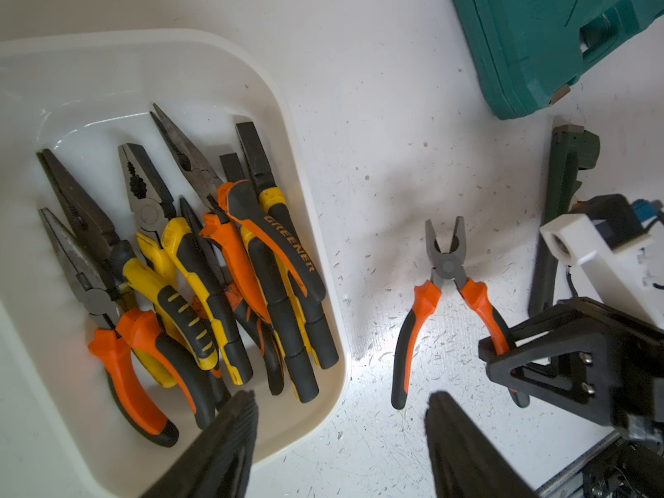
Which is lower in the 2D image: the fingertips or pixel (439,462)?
Pixel (439,462)
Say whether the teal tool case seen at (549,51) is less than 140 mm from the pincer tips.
No
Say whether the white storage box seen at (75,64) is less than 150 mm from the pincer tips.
No
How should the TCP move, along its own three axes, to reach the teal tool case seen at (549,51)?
Right by 183 mm / up by 122 mm / forward by 229 mm
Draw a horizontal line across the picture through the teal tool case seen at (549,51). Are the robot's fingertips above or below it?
Below
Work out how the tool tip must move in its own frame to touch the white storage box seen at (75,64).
Left by 136 mm / up by 102 mm / forward by 104 mm
